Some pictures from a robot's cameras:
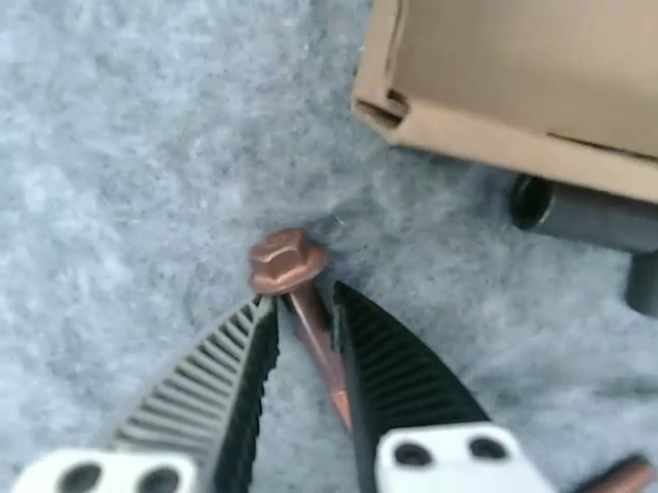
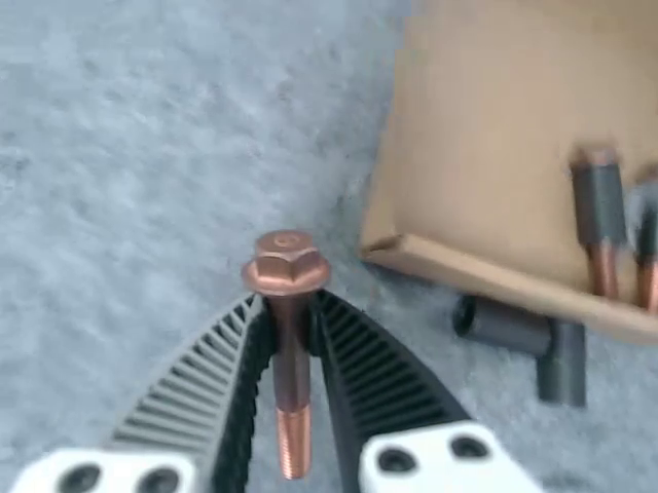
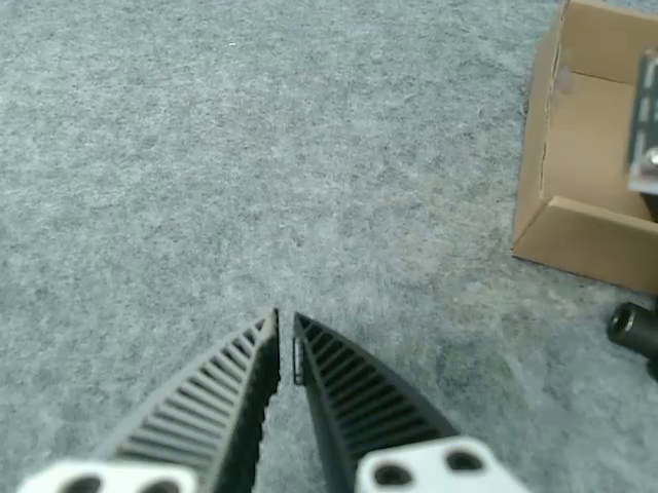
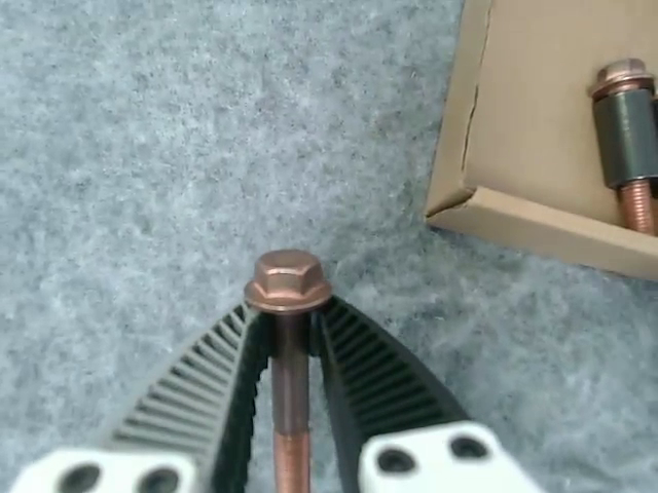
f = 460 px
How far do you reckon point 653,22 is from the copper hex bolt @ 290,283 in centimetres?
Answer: The 3D distance between point 653,22 and the copper hex bolt @ 290,283 comes to 20.1 centimeters.
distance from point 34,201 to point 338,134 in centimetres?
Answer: The segment joining point 34,201 and point 338,134 has a length of 11.2 centimeters.
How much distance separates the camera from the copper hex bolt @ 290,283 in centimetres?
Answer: Seen from the camera, the copper hex bolt @ 290,283 lies at a depth of 11.2 centimeters.
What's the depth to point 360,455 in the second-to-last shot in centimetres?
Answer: The picture puts point 360,455 in the second-to-last shot at a depth of 8.4 centimeters.
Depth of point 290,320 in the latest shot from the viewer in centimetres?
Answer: Judging by eye, point 290,320 in the latest shot is 11.3 centimeters from the camera.
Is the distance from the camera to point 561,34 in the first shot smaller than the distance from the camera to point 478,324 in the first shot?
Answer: Yes
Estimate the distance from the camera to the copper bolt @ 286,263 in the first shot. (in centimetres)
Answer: Looking through the camera, the copper bolt @ 286,263 in the first shot is about 11.2 centimeters away.
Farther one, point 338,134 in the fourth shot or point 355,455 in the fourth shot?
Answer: Looking at point 338,134 in the fourth shot and point 355,455 in the fourth shot, the one further back is point 338,134 in the fourth shot.
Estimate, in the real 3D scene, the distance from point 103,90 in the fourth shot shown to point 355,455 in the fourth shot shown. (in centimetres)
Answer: The distance from point 103,90 in the fourth shot shown to point 355,455 in the fourth shot shown is 16.0 centimeters.
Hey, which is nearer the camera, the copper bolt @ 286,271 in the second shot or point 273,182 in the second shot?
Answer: Between the copper bolt @ 286,271 in the second shot and point 273,182 in the second shot, the one closer to the camera is the copper bolt @ 286,271 in the second shot.
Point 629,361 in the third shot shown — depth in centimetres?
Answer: Seen from the camera, point 629,361 in the third shot shown lies at a depth of 20.6 centimeters.
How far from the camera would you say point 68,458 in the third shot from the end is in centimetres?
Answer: Point 68,458 in the third shot from the end lies at roughly 7.2 centimeters from the camera.
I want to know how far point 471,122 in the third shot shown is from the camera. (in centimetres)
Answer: The range from the camera to point 471,122 in the third shot shown is 27.2 centimeters.
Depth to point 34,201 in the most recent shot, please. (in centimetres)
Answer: Looking through the camera, point 34,201 in the most recent shot is about 16.5 centimeters away.
